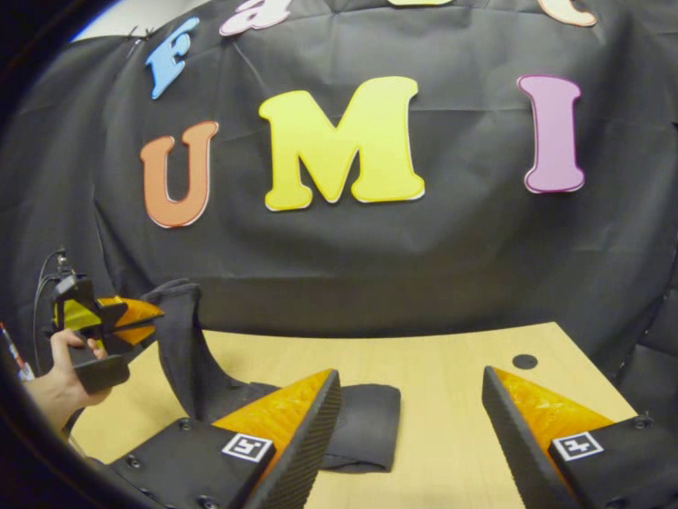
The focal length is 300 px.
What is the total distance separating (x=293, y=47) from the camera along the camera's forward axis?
637mm

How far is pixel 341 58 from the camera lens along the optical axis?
607mm

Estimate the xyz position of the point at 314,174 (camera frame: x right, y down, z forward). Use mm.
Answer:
(-66, -220, 690)

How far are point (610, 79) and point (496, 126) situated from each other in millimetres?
389

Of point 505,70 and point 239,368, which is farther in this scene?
point 239,368

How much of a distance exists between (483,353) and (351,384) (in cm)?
31.4

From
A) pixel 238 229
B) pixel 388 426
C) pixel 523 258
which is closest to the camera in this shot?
pixel 388 426

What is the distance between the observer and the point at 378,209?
0.661 m

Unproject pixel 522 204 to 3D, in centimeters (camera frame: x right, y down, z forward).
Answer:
(40.0, -12.9, 54.5)

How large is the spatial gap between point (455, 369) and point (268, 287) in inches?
21.52

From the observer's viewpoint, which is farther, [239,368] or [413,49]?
[239,368]

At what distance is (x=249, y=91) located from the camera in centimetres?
70.7

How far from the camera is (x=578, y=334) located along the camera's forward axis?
1.880ft

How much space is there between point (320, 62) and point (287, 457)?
85.2 centimetres

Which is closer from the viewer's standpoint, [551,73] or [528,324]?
[551,73]

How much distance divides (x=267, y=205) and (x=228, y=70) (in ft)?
1.795

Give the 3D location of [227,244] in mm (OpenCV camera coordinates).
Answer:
(-335, -32, 822)

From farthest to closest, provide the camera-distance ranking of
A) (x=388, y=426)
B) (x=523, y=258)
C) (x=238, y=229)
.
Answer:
(x=238, y=229) > (x=523, y=258) > (x=388, y=426)

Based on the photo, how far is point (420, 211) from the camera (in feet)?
2.062

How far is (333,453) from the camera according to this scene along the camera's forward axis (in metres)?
0.372

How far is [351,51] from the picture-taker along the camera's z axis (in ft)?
1.955

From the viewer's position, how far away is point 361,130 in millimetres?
630

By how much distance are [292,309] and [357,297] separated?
0.655 feet
